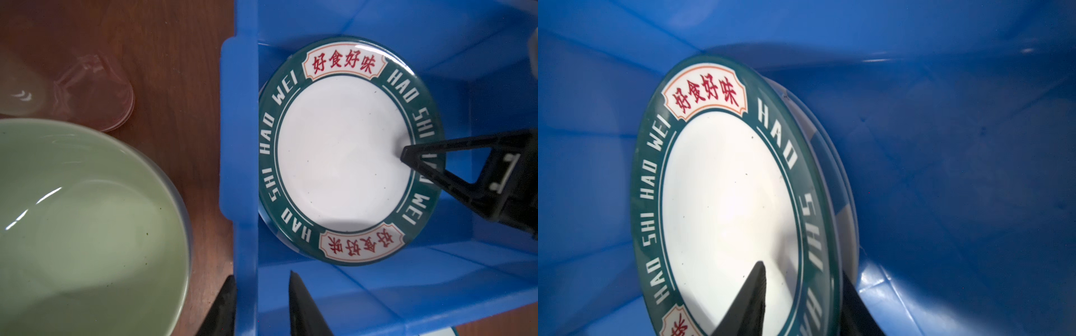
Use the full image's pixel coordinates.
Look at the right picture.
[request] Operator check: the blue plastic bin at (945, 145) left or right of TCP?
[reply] Going by the photo, right.
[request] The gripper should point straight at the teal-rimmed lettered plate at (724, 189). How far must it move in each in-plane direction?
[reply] You'd go 5cm left and 1cm up.
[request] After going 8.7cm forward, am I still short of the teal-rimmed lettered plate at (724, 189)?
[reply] No.
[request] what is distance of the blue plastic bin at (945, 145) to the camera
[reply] Looks like 9cm.
